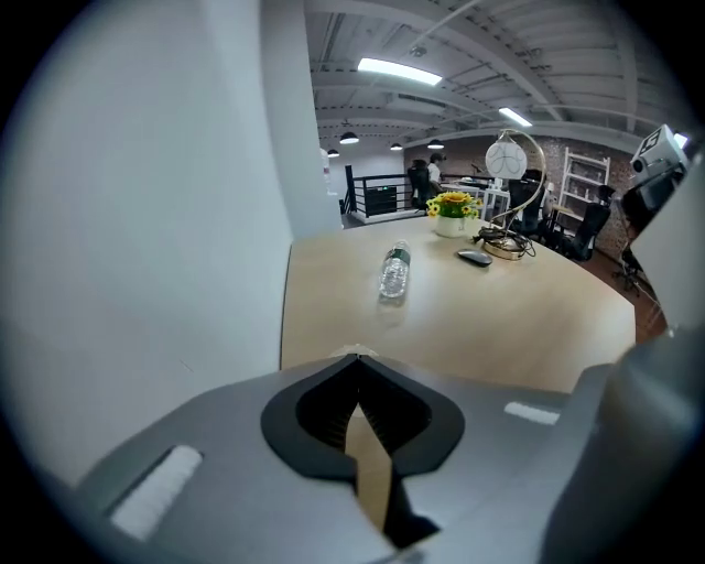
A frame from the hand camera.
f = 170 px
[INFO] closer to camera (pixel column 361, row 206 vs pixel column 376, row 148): pixel column 361, row 206
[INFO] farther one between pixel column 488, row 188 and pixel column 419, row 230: pixel column 488, row 188
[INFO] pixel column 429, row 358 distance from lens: 22 centimetres
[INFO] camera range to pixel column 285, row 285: 44 centimetres
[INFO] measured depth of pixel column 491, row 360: 20 centimetres
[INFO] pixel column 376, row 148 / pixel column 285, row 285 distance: 595 centimetres
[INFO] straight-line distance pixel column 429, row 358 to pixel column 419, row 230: 58 centimetres
